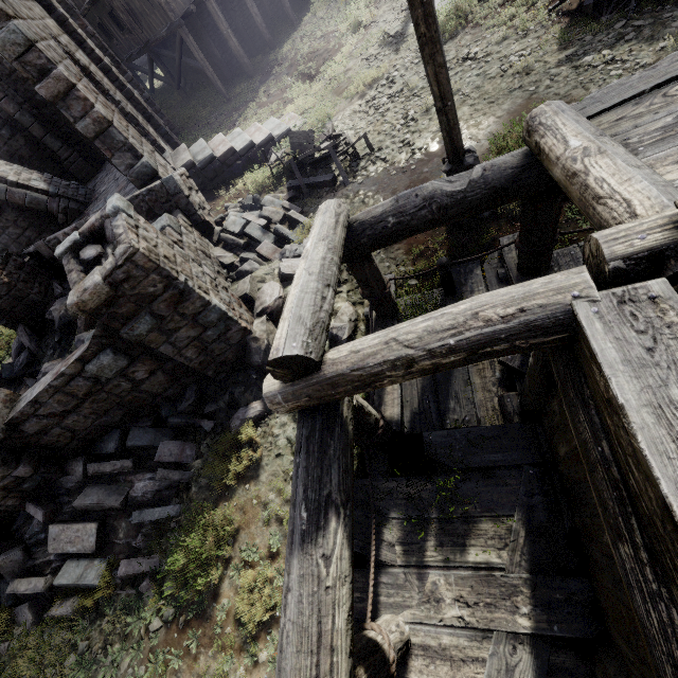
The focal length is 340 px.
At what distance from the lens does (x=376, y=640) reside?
316 cm

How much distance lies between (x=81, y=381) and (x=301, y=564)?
5.53 m

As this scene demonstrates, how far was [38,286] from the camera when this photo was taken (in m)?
9.30

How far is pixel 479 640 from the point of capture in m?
3.49

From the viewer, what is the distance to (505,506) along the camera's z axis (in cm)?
395

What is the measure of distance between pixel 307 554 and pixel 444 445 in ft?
8.56

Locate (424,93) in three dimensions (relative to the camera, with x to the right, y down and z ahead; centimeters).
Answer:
(254, -730, 1009)

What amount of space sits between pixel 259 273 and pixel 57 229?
14560 millimetres

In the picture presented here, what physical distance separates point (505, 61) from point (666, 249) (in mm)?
10428

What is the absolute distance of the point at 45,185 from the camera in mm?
15031

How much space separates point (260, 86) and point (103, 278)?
20237mm

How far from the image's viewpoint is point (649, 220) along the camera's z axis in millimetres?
1701

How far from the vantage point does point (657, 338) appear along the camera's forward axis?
4.84 feet

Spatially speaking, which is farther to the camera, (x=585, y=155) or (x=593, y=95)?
(x=593, y=95)

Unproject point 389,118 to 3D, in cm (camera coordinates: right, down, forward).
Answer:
(154, -674, 1035)

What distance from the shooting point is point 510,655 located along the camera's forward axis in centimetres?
332

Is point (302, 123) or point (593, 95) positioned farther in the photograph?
point (302, 123)

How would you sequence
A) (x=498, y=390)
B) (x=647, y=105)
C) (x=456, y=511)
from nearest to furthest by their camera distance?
(x=647, y=105), (x=456, y=511), (x=498, y=390)

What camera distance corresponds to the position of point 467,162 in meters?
5.86

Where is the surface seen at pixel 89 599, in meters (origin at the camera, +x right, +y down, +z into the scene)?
(-4.02, 4.19, 5.46)

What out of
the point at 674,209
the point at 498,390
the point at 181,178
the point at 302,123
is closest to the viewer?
the point at 674,209

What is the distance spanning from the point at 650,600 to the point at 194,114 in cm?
2644
